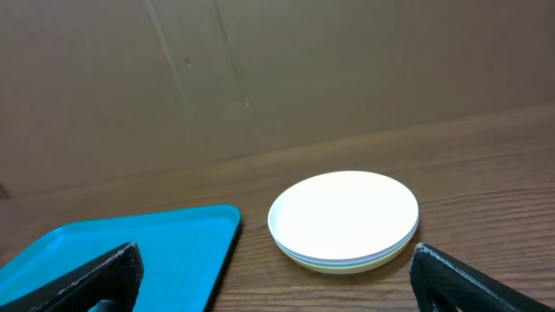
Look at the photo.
1. Depth reading at the point at x=86, y=214?
615 mm
2. What's the depth to the point at x=72, y=198?
719 mm
3. camera to the point at x=43, y=61 distance pls
657 mm
4. Say how much deeper the point at x=387, y=299 sits than the point at x=464, y=288.
199 mm
5. Say whether the point at x=528, y=37 is located less than 1000 mm from the camera that shot this.
Yep
6. Is the point at x=489, y=64 nearer than 260 mm to the camera or not?
Nope
